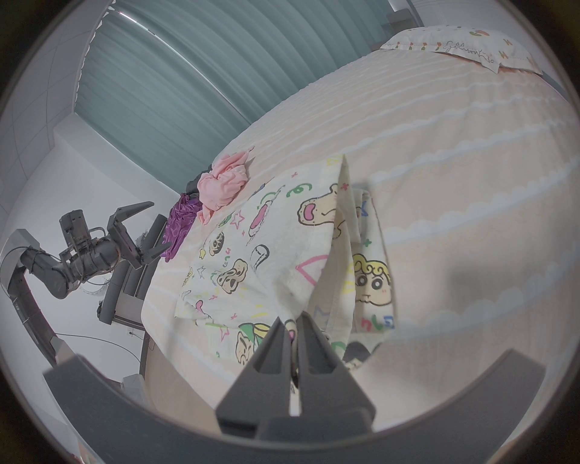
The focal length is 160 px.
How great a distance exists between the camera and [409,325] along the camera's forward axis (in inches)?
2.91

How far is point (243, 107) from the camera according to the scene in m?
1.185

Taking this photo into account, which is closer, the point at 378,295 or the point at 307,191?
the point at 378,295

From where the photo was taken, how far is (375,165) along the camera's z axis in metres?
0.166

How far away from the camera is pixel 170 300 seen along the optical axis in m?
0.360

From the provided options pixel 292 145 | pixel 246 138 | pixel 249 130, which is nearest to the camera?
pixel 292 145

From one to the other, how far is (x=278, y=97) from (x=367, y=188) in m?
1.499

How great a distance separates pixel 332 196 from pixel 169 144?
2.243 meters

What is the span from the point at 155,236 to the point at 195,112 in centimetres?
164.0

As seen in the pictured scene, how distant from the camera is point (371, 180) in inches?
6.30

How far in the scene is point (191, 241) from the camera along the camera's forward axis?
463mm

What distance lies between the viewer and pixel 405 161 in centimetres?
14.1

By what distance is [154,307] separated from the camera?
440 mm

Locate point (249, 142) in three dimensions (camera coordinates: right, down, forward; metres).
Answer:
(-0.201, -0.448, 0.697)

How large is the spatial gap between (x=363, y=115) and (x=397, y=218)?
236 mm

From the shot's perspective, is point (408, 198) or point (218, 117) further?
point (218, 117)

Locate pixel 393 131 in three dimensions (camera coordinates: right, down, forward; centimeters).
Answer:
(14.6, -14.2, 17.1)

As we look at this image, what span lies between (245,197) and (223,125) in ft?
4.988

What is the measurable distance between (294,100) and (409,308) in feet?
3.272

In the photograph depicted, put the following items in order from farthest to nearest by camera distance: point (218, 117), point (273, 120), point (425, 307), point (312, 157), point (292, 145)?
point (218, 117), point (273, 120), point (292, 145), point (312, 157), point (425, 307)

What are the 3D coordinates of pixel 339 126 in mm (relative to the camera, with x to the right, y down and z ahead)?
(96, -204, 259)

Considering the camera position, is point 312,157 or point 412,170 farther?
point 312,157

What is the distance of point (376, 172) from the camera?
6.31 inches
